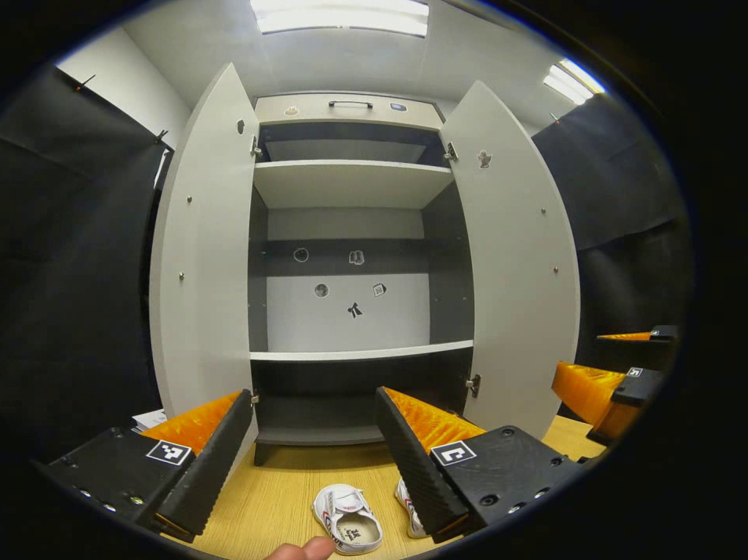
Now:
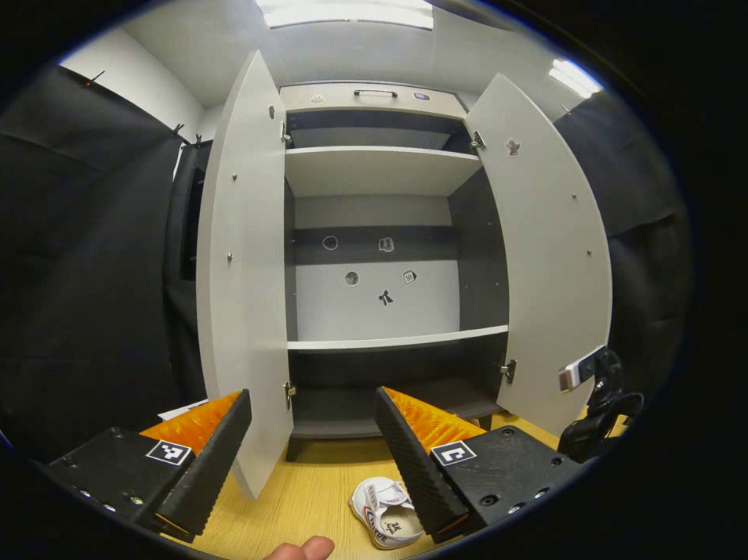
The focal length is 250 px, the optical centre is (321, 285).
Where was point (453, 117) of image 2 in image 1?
[428, 128]
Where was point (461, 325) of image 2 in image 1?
[431, 339]
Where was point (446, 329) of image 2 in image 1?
[415, 342]
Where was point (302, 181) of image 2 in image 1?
[275, 193]
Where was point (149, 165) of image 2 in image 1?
[131, 171]
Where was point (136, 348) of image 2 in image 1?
[114, 352]
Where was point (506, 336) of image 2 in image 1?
[472, 351]
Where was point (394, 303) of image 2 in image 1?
[363, 316]
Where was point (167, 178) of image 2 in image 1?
[148, 184]
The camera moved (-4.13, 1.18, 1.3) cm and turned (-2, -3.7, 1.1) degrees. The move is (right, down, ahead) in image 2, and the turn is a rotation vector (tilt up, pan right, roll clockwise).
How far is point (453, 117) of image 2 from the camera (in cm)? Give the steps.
In image 1: (428, 128)
Lens distortion: too large to triangulate
Depth by eye ≈ 45.5 cm
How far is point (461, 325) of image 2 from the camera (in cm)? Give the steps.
In image 1: (431, 339)
Lens distortion: too large to triangulate
Depth by eye ≈ 65.4 cm
